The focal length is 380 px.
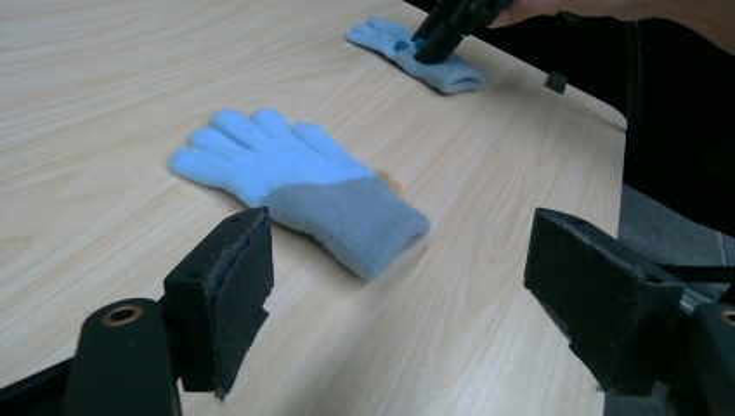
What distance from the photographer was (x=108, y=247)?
156 millimetres

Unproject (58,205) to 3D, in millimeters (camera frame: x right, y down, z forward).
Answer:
(-135, -1, 163)

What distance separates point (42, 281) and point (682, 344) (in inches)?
7.58

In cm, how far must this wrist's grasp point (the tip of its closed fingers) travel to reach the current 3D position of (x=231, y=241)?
5.2

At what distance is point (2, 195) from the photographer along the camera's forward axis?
6.29 inches

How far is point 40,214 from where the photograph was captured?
6.22 inches

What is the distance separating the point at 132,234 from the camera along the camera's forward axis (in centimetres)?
16.3

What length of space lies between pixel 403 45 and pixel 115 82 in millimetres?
229

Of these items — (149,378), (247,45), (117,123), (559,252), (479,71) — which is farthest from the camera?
(479,71)

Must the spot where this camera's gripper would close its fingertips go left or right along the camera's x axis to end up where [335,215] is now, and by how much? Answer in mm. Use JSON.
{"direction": "left", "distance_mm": 24}

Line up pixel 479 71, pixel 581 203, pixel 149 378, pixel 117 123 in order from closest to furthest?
1. pixel 149 378
2. pixel 117 123
3. pixel 581 203
4. pixel 479 71

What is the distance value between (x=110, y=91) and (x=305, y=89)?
0.122 metres

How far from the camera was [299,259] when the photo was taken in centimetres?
17.7

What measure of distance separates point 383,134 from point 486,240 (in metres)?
0.102

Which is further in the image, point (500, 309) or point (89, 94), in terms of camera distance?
point (89, 94)

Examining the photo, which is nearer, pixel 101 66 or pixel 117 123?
pixel 117 123

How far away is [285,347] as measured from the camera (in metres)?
0.148

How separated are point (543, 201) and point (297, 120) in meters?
0.176

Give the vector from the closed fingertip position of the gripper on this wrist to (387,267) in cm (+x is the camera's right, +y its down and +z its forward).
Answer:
(-0.1, 1.9, 5.7)

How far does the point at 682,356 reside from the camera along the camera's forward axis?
6.4cm

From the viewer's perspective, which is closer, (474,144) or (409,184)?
(409,184)

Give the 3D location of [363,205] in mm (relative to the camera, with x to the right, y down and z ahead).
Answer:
(-2, -1, 186)

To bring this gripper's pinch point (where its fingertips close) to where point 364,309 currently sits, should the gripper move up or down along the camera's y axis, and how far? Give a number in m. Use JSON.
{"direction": "down", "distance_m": 0.038}

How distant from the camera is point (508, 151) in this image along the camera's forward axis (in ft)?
0.958

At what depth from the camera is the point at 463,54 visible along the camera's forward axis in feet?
1.308

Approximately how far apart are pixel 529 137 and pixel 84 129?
30.9cm

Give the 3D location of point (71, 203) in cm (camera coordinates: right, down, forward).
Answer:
(-13.1, -0.2, 16.5)
